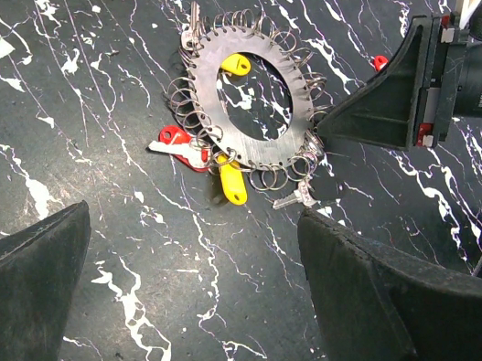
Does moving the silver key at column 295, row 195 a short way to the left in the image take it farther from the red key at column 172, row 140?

no

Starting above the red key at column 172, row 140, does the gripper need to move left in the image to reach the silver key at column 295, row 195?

no

